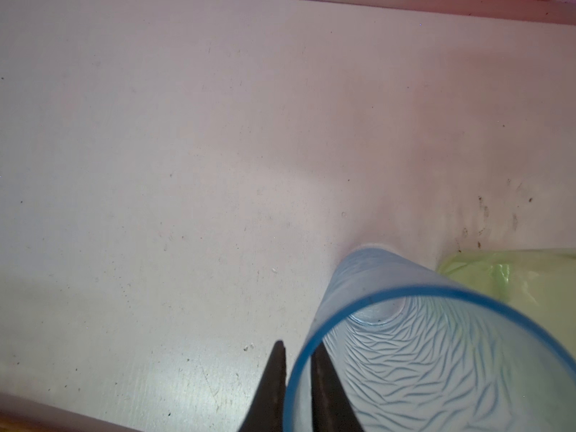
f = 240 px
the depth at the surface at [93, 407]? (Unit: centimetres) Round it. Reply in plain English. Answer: The scene depth at the surface at [93, 407] is 22 centimetres.
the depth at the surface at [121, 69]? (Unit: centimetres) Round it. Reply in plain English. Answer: The scene depth at the surface at [121, 69] is 24 centimetres.
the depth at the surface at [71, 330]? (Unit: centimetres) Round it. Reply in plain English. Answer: The scene depth at the surface at [71, 330] is 23 centimetres.
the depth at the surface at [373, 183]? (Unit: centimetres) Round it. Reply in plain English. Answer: The scene depth at the surface at [373, 183] is 21 centimetres.
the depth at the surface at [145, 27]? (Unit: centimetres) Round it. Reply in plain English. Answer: The scene depth at the surface at [145, 27] is 23 centimetres.
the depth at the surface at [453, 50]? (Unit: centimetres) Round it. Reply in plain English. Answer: The scene depth at the surface at [453, 50] is 21 centimetres.
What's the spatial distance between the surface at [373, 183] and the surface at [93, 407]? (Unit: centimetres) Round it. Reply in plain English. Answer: As the crow flies, the surface at [373, 183] to the surface at [93, 407] is 31 centimetres.
